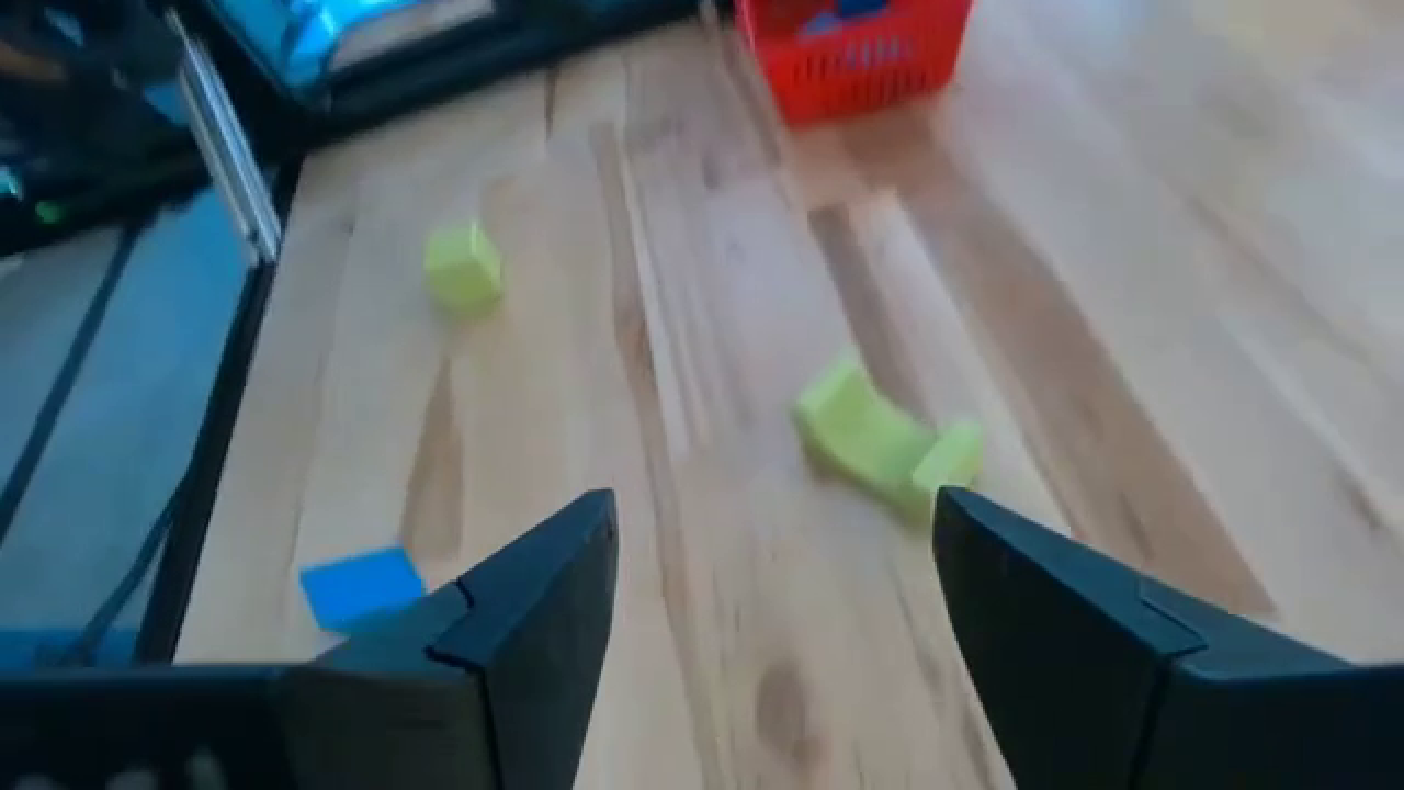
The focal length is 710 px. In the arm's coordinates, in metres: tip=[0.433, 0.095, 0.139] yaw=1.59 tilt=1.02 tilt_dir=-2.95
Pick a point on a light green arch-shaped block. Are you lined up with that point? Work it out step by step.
Light green arch-shaped block: pixel (882, 439)
Spot straight below the gripper: (875, 721)
Gap right in the picture ≈ 0.017 m
Gap up in the picture ≈ 0.092 m
Picture right, in the arm's axes = (cos(yaw), sin(yaw)) = (cos(1.59), sin(1.59)) = (-0.019, 1.000)
Picture up, in the arm's axes = (-sin(yaw), cos(yaw)) = (-1.000, -0.019)
Move = gap right * picture right + gap up * picture up = 0.017 * (-0.019, 1.000) + 0.092 * (-1.000, -0.019) = (-0.092, 0.015) m
New position = tip + move = (0.433, 0.095) + (-0.092, 0.015) = (0.341, 0.110) m
Distance to move = sqrt((-0.092)^2 + 0.015^2) = 0.093 m
Lined up (within 0.02 m)? 0.093 >= 0.02, so no
